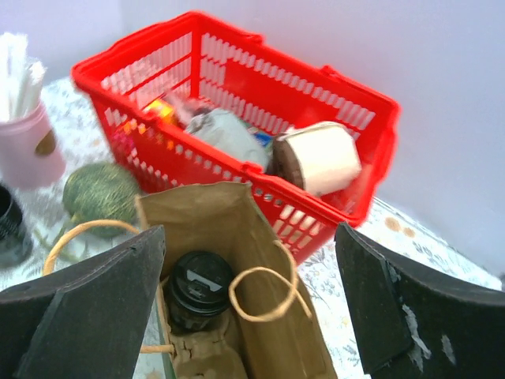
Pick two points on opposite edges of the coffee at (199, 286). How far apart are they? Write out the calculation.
Actual span ~ 11.5 cm
Opposite edges: (199, 251), (199, 331)
Span in the image = 331 - 251 = 80 px
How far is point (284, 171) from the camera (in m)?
0.51
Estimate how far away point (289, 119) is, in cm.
65.4
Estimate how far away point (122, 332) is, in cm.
10.2
